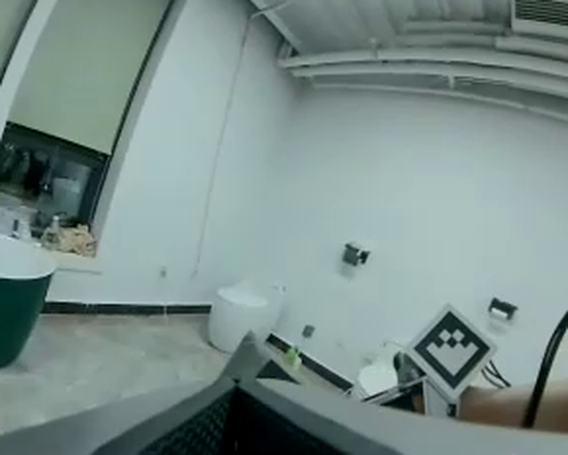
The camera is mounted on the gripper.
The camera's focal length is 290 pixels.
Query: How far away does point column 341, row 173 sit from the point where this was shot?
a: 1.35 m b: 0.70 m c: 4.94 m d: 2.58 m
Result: d: 2.58 m
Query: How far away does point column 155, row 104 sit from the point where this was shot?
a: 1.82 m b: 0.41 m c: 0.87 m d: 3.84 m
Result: a: 1.82 m
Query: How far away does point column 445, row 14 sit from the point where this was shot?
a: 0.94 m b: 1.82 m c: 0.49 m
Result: b: 1.82 m
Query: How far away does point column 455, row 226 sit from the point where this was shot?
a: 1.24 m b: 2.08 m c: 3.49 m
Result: b: 2.08 m
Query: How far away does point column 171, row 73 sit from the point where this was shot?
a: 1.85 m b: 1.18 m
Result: a: 1.85 m
